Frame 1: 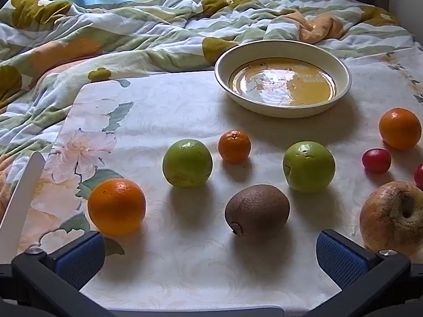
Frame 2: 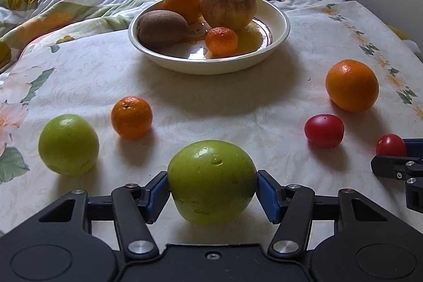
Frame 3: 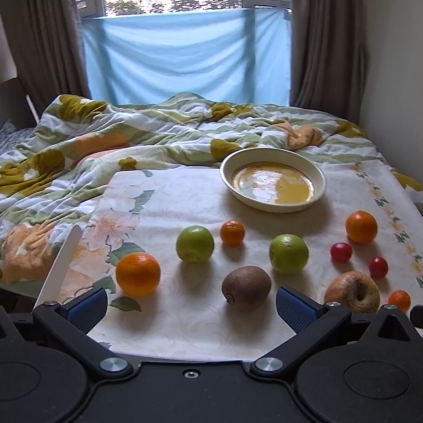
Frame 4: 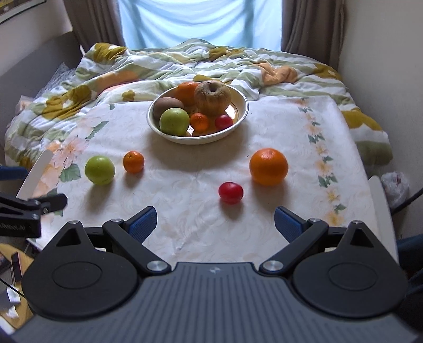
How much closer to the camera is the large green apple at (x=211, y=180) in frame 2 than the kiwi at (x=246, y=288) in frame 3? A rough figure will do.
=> 165 millimeters
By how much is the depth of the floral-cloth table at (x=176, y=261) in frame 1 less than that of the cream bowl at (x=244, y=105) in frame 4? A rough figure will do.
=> 70 millimeters
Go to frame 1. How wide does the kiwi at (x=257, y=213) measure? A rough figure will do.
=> 61 millimeters
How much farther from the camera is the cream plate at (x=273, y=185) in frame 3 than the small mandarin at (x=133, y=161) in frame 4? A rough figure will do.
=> 177 millimeters
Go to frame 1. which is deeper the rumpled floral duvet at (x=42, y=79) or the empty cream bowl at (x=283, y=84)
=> The rumpled floral duvet
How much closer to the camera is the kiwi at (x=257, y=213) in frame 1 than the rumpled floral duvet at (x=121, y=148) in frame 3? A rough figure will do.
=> 702 millimeters
